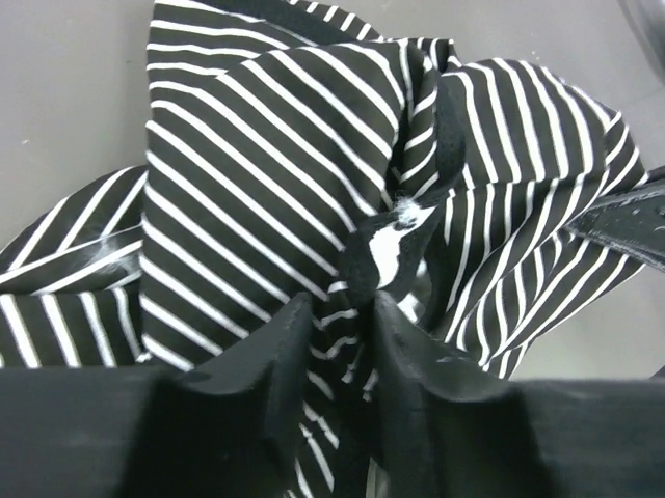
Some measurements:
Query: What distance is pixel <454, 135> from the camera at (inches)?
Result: 6.1
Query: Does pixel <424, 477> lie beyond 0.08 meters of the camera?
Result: nope
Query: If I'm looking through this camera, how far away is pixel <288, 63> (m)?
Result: 0.144
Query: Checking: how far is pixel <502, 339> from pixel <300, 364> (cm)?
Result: 10.0
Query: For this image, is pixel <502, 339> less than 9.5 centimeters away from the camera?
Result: nope
